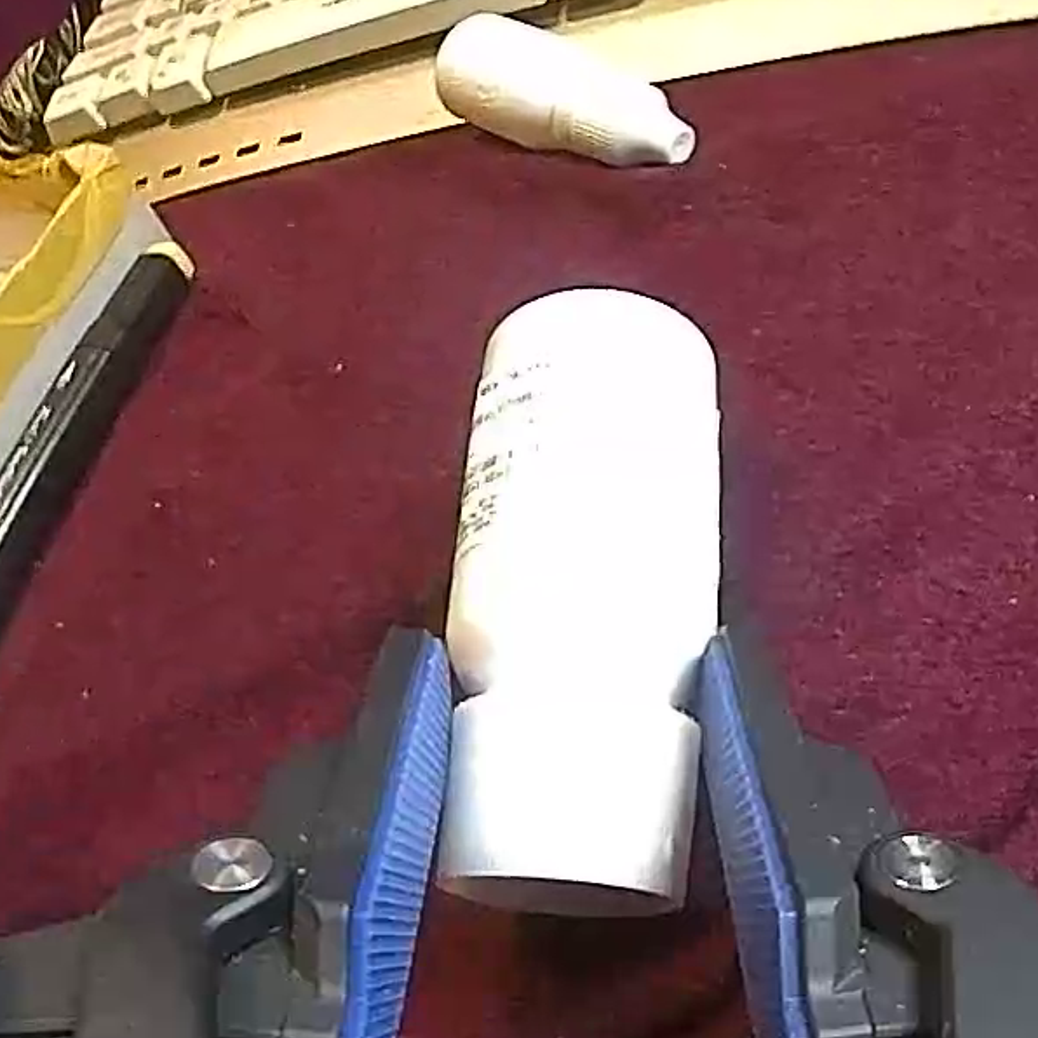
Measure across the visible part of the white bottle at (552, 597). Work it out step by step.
Real size ≈ 3.2 cm
Opposite edges: (449, 586), (718, 616)
Size in pixels = √((718 - 449)² + (616 - 586)²) = 271 px
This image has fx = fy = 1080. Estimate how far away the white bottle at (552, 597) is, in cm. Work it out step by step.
Distance from the camera = focal length × real size / size in pixels = 1080 × 3.2 / 271 = 12.8 cm
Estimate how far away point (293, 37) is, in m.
0.283
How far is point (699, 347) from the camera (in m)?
0.148
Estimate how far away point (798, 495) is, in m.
0.155
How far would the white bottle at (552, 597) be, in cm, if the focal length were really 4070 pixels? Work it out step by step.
Distance from the camera = focal length × real size / size in pixels = 4070 × 3.2 / 271 = 48.1 cm
